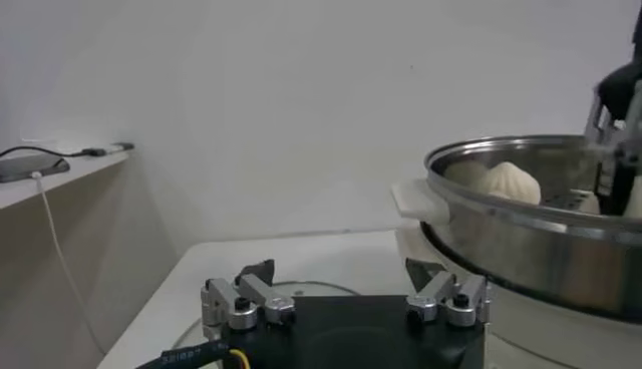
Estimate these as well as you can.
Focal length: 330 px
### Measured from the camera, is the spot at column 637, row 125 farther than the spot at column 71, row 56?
no

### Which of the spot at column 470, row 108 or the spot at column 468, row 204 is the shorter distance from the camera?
spot at column 468, row 204

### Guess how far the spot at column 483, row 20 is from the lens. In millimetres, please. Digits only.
581

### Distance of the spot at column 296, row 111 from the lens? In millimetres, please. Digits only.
636

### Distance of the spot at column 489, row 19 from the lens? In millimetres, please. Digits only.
580

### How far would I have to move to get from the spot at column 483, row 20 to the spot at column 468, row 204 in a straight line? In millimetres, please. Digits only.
467

